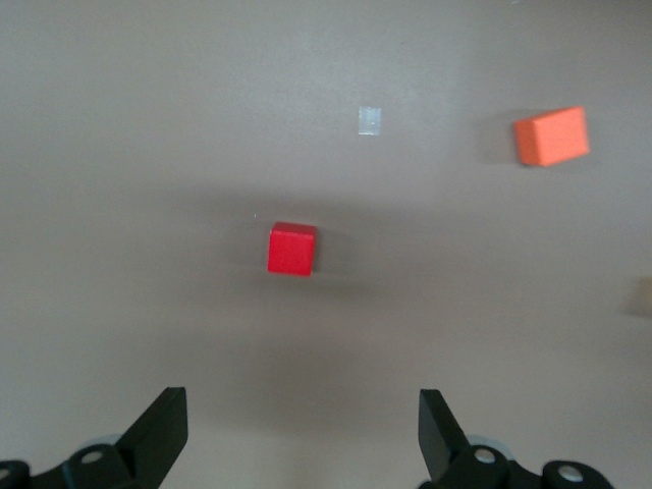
Point [534, 264] appears at a camera distance of 491mm.
The distance from point [515, 212] to point [318, 374] is 327mm.
The straight-line distance between point [555, 200] and point [405, 231] is 182mm.
